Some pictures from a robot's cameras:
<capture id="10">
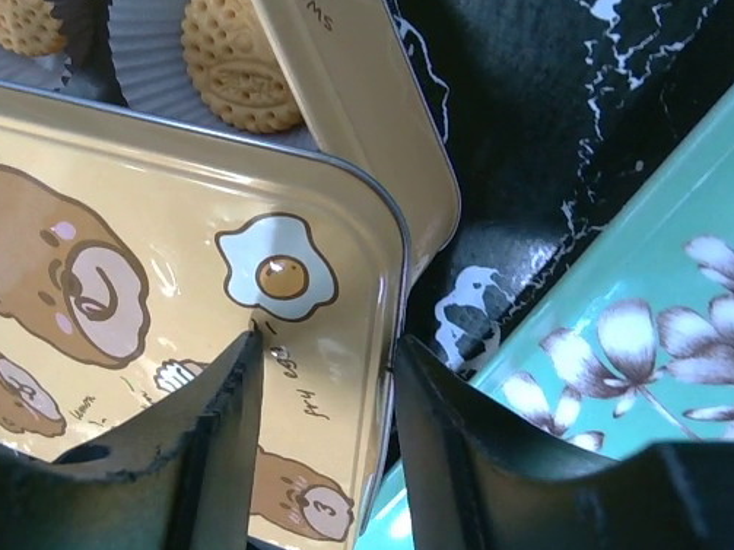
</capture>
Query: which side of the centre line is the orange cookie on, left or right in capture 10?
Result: left
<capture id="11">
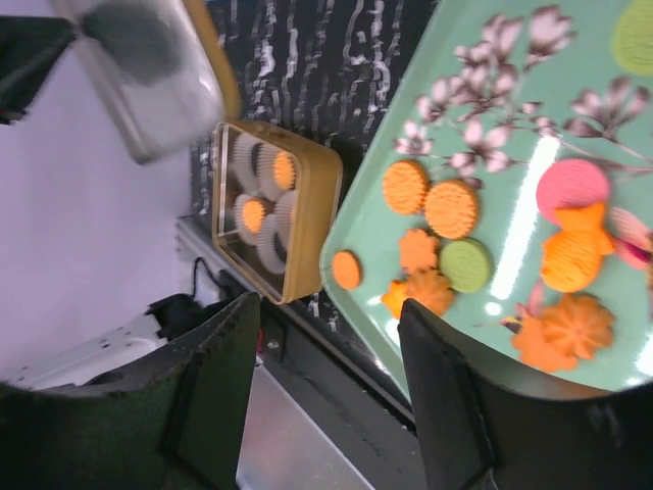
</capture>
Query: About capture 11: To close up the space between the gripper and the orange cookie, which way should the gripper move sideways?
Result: right
